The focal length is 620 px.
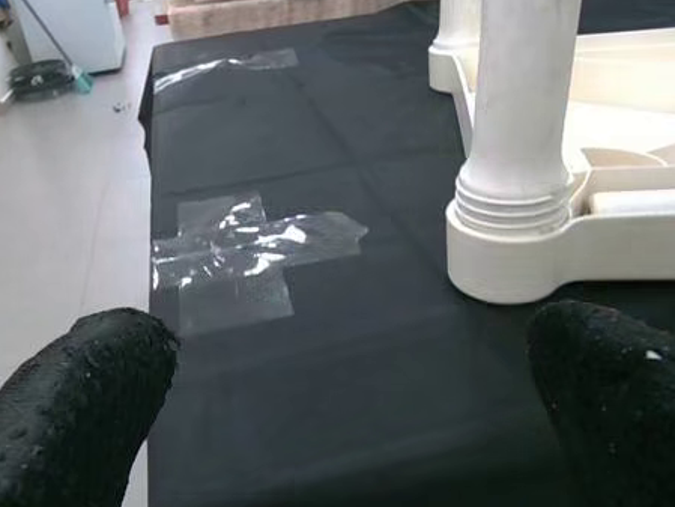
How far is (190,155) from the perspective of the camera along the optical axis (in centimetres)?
50.9

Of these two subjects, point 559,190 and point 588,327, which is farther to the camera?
point 559,190

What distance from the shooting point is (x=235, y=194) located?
1.415 ft

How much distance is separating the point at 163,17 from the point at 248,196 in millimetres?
1010

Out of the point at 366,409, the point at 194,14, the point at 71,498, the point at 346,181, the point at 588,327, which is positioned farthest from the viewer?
the point at 194,14

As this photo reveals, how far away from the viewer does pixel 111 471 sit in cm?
7.6

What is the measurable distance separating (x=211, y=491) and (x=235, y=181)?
0.278 metres

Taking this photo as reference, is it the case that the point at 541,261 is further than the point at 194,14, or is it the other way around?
the point at 194,14

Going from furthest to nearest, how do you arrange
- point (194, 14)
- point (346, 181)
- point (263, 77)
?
point (194, 14) > point (263, 77) > point (346, 181)

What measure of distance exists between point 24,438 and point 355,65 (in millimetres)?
690

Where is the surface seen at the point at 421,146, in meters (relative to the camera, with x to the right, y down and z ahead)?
(0.064, -0.082, 0.481)

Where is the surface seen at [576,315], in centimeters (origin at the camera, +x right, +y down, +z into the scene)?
(3.5, 0.9, 9.3)

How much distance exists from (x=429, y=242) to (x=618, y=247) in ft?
0.330

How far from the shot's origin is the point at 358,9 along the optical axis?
1346 mm

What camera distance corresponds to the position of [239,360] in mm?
273

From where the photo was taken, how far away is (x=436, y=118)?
536 mm

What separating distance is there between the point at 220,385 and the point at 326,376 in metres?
0.046

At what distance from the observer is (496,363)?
0.843 ft

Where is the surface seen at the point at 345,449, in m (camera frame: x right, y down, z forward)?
(0.003, 0.072, 0.224)

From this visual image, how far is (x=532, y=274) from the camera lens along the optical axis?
0.928ft

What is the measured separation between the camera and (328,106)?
1.920 ft

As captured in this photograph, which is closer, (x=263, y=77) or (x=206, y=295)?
(x=206, y=295)

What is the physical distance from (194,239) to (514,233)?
19.5cm
